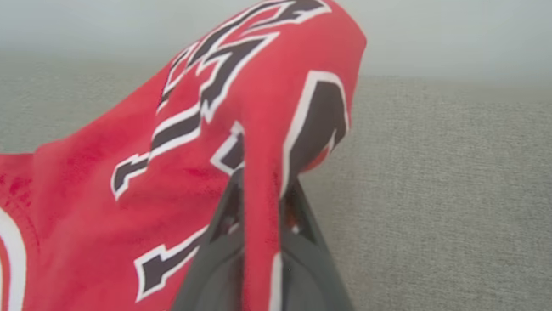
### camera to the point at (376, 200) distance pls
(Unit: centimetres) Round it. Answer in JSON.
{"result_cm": 20}

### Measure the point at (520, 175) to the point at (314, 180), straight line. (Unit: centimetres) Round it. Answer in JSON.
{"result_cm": 11}

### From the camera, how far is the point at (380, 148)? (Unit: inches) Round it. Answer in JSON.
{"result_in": 9}

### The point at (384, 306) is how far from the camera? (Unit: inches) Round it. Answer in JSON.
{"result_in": 7}

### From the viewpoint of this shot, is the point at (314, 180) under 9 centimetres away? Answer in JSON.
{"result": false}

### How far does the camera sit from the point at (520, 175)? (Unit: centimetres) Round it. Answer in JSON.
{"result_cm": 21}

